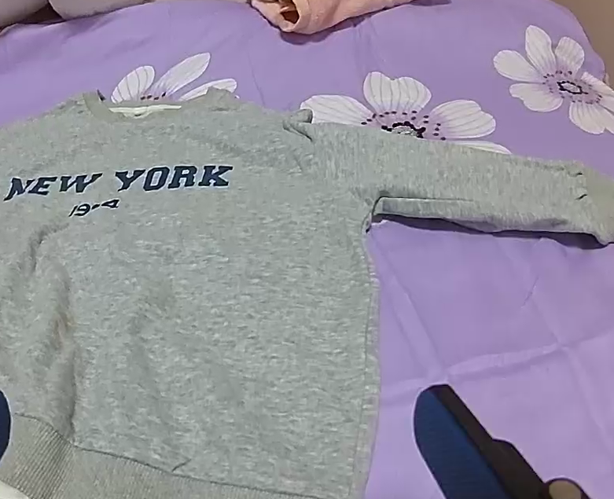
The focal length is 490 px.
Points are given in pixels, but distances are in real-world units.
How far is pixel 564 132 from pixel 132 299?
1.717ft

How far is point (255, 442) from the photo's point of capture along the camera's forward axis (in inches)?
9.92

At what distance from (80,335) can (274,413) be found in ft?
0.442

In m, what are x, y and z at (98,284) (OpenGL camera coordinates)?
(-0.146, -0.025, -0.319)

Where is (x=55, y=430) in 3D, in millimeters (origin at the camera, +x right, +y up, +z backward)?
(-137, -103, -230)

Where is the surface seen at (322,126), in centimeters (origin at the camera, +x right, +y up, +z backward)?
(1.9, 12.8, -49.3)

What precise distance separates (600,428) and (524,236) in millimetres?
179

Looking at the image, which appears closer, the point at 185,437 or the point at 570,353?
the point at 185,437

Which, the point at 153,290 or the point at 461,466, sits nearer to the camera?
the point at 461,466

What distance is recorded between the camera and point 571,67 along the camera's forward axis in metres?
0.667

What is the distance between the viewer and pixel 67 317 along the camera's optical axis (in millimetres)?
292

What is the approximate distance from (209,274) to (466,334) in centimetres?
18.4

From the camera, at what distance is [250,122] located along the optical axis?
502 millimetres

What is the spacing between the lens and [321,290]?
337mm

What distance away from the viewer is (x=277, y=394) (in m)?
0.275

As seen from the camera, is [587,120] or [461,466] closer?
[461,466]

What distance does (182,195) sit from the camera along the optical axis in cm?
40.6

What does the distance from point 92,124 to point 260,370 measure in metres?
0.381

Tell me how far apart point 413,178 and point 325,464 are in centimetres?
27.5

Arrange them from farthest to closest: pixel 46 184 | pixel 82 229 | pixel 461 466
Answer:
pixel 46 184 → pixel 82 229 → pixel 461 466

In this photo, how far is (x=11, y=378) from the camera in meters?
0.246

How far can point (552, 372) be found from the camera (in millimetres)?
294

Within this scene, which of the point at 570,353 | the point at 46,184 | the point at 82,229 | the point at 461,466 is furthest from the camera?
the point at 46,184
